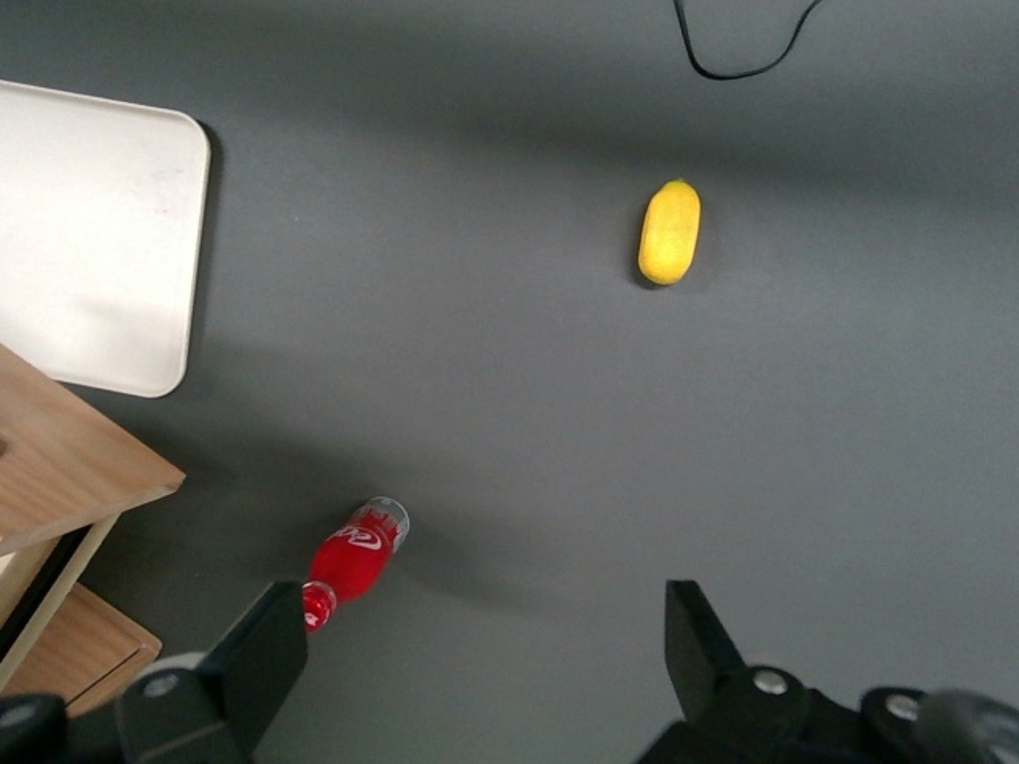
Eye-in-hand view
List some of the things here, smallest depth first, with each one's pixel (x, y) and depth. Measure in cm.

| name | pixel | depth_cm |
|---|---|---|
| red coca-cola bottle | [344, 567] | 46.9 |
| yellow oblong object | [671, 223] | 51.2 |
| white tray | [102, 201] | 58.0 |

